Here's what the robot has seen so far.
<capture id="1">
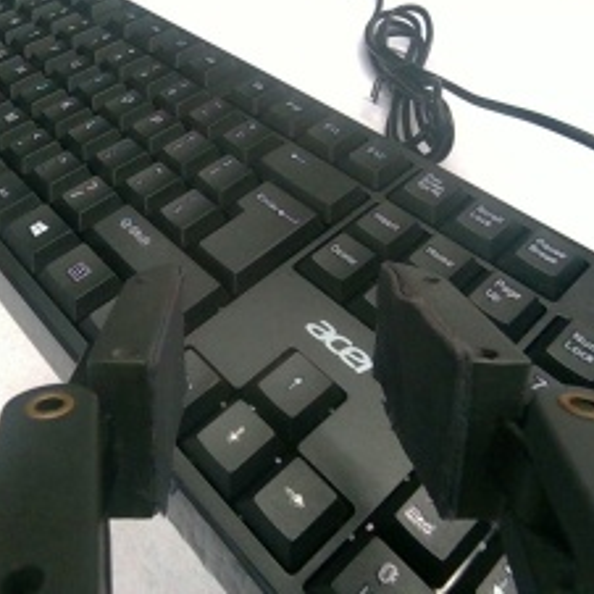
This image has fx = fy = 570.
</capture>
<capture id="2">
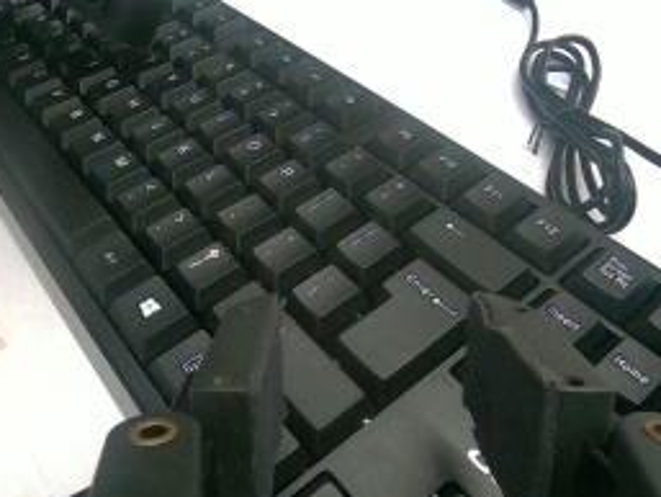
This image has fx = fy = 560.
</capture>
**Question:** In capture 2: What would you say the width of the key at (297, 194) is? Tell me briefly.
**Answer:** About 0.6 inches across.

